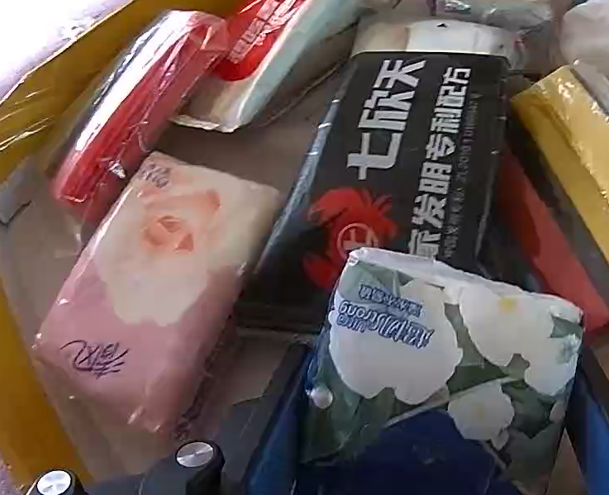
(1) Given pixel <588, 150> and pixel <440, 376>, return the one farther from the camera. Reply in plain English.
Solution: Of pixel <588, 150> and pixel <440, 376>, the one sitting further away is pixel <588, 150>.
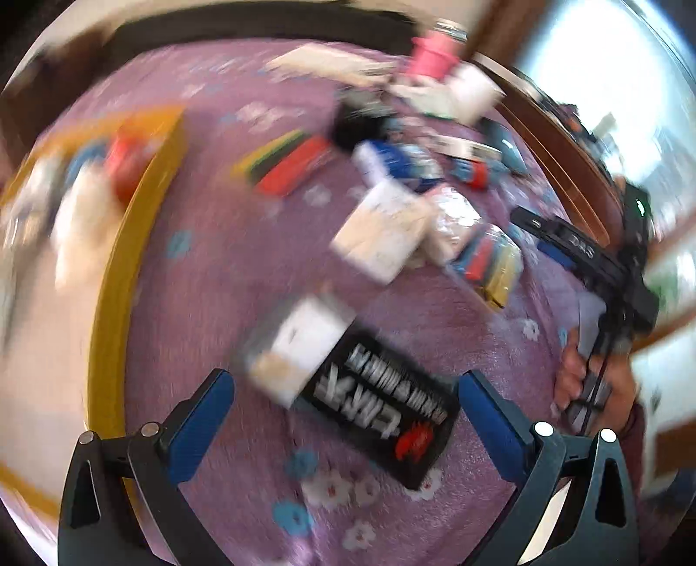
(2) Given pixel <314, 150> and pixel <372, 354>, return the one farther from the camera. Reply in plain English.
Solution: Of pixel <314, 150> and pixel <372, 354>, the one sitting further away is pixel <314, 150>.
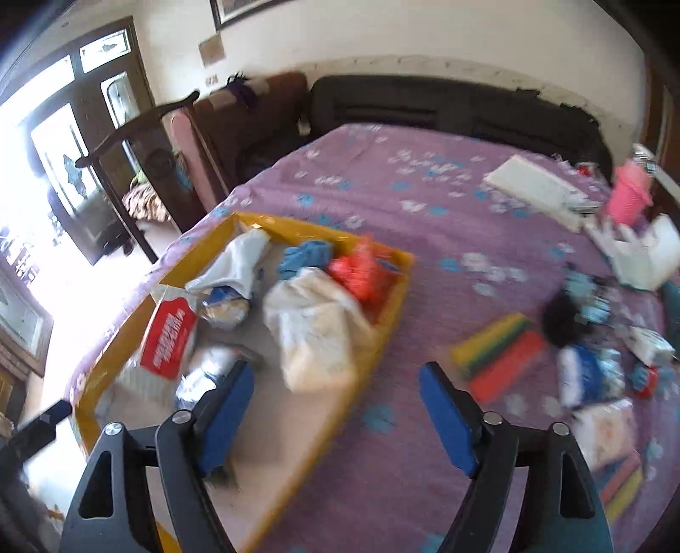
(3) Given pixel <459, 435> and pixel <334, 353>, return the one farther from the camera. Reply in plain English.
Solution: Of pixel <459, 435> and pixel <334, 353>, the one sitting further away is pixel <334, 353>.
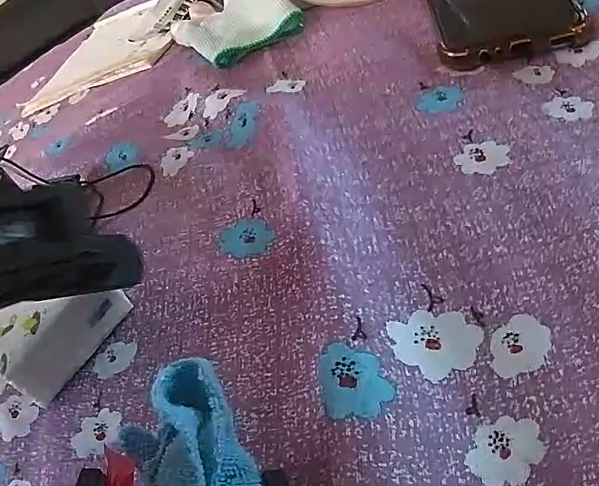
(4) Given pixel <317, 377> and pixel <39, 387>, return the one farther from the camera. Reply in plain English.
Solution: Of pixel <317, 377> and pixel <39, 387>, the one sitting further away is pixel <39, 387>.
